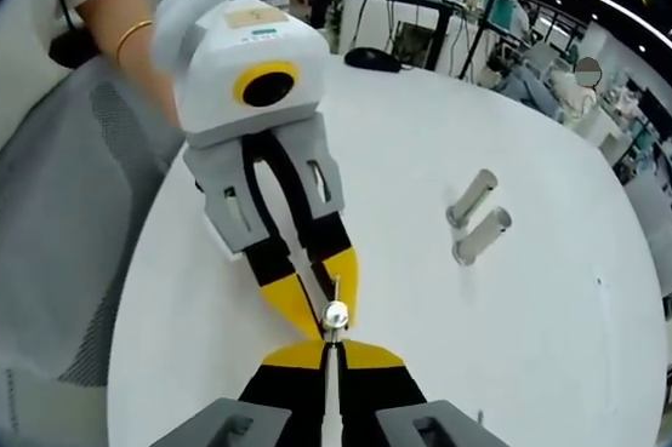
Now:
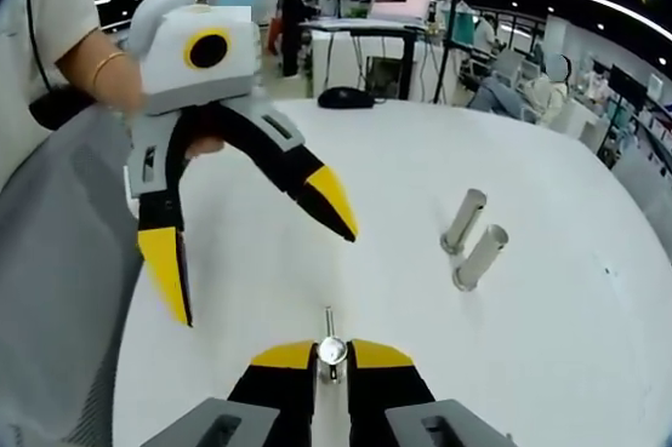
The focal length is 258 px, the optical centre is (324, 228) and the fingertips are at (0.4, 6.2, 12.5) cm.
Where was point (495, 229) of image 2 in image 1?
[500, 212]
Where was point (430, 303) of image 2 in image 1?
[427, 271]
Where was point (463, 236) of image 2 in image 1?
[469, 212]
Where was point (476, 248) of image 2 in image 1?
[479, 226]
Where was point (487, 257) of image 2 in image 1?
[488, 236]
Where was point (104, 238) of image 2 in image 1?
[117, 178]
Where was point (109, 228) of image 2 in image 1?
[121, 167]
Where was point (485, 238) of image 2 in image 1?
[489, 219]
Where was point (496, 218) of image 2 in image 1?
[503, 202]
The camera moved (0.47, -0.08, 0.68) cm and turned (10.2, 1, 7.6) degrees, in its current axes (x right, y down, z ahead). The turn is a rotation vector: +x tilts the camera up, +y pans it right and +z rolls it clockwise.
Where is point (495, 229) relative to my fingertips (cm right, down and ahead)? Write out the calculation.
Same point in image 1: (500, 212)
Lens distortion: too large to triangulate
Depth by eye: about 15.9 cm
Right of the camera: about 12.5 cm
Down from the camera: about 0.1 cm
From the fingertips = (right, down, depth) - fingertips = (12.5, 0.1, 15.9) - (0.4, 6.2, 12.5) = (12.1, -6.1, 3.4) cm
Between the fingers? no
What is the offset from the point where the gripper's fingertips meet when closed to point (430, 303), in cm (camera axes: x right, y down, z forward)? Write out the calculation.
Same point in image 1: (427, 271)
Lens distortion: small
With the camera's turn undone = (427, 271) rotated by (-10.2, -1, -7.6) degrees = (434, 305)
Disparity in x = 434 - 430 = 4 px, too small to triangulate
Depth by eye: about 19.0 cm
Right of the camera: about 8.5 cm
Down from the camera: about 6.1 cm
From the fingertips = (right, down, depth) - fingertips = (8.5, 6.1, 19.0) - (0.4, 6.2, 12.5) = (8.1, -0.1, 6.5) cm
Between the fingers? no
